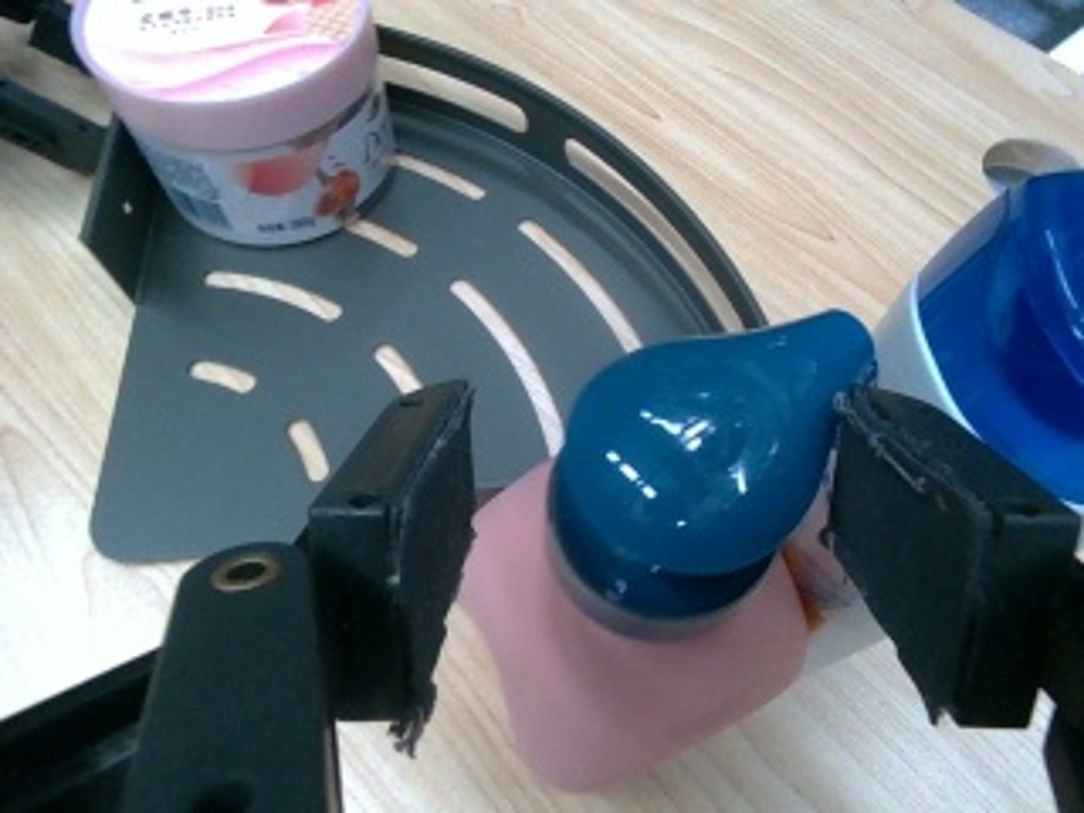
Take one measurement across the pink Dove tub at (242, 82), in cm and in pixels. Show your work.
Real size ≈ 8.8 cm
Edge pixels: (127, 123), (387, 123)
Apparent size = 387 − 127 = 260 px
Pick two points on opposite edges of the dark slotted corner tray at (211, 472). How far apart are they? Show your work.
Real size ≈ 20.3 cm
Edge pixels: (124, 374), (659, 180)
Apparent size = √((659 − 124)² + (374 − 180)²) = 569 px
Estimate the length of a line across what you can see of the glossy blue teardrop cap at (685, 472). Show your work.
Real size ≈ 5.0 cm
Edge pixels: (625, 608), (747, 332)
Apparent size = √((747 − 625)² + (608 − 332)²) = 302 px
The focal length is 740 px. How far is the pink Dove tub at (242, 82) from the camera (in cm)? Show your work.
Depth = focal length × real size / apparent size = 740 × 8.8 / 260 = 25.0 cm
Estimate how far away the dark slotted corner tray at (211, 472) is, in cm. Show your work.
Depth = focal length × real size / apparent size = 740 × 20.3 / 569 = 26.4 cm
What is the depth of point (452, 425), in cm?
9.4
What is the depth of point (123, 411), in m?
0.253
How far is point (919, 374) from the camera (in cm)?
10.1
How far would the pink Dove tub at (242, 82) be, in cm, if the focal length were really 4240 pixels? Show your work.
Depth = focal length × real size / apparent size = 4240 × 8.8 / 260 = 143.5 cm
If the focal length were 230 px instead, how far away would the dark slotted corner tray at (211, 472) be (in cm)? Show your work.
Depth = focal length × real size / apparent size = 230 × 20.3 / 569 = 8.2 cm
